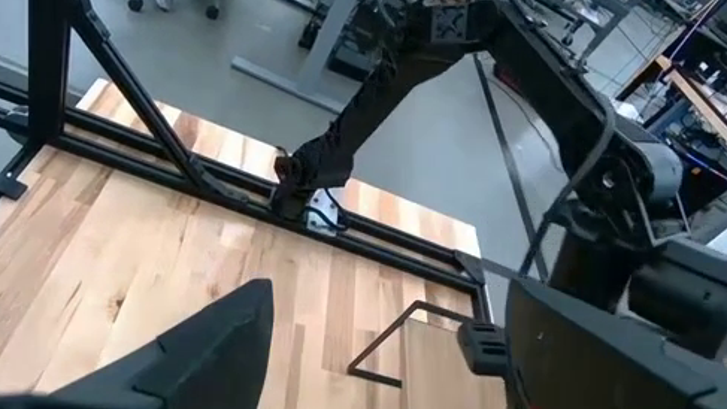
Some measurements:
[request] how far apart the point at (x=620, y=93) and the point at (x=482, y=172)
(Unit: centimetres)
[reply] 186 cm
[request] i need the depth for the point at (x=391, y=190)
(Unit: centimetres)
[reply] 221 cm
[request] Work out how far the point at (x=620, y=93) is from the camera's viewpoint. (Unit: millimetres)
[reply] 3828 mm
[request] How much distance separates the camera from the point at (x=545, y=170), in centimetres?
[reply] 305 cm
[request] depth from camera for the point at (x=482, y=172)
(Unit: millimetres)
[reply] 2690 mm
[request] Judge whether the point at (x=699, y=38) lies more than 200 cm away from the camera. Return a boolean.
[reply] true
